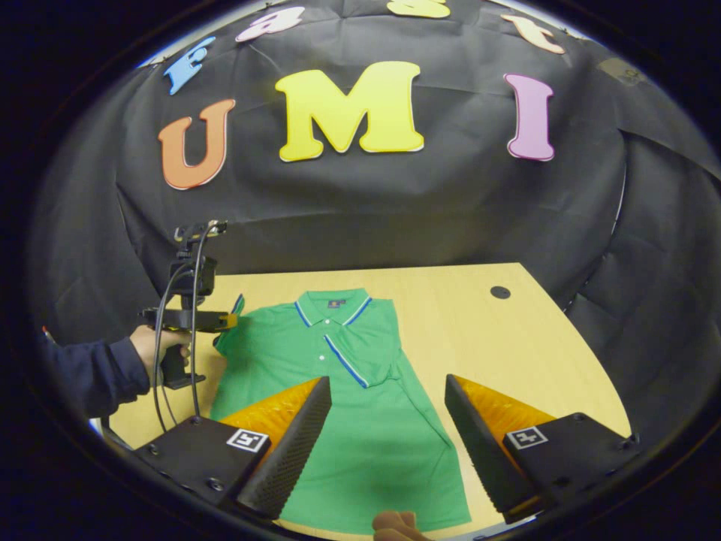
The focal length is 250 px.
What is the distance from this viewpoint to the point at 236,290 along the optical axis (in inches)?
25.59

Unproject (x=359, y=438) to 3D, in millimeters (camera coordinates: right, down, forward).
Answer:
(-9, 270, 267)

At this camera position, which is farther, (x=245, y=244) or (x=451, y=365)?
(x=245, y=244)

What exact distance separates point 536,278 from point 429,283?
42.5 centimetres

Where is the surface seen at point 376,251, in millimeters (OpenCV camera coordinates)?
(44, -60, 667)

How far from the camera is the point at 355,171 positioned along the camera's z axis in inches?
21.25

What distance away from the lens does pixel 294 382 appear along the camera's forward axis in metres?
0.364

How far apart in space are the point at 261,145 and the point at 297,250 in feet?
1.159

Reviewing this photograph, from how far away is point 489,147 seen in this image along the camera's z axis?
45.8cm

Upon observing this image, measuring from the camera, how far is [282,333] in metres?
0.482

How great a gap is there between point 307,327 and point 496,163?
0.627 metres

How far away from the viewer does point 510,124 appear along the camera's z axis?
40.6cm

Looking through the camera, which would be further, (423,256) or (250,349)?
(423,256)

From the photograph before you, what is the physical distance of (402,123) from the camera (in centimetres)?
46.0

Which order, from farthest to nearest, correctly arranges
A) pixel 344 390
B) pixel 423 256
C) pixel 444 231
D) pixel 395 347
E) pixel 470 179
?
1. pixel 423 256
2. pixel 444 231
3. pixel 470 179
4. pixel 395 347
5. pixel 344 390

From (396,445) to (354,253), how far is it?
0.541 meters

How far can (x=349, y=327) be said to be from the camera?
49.0cm
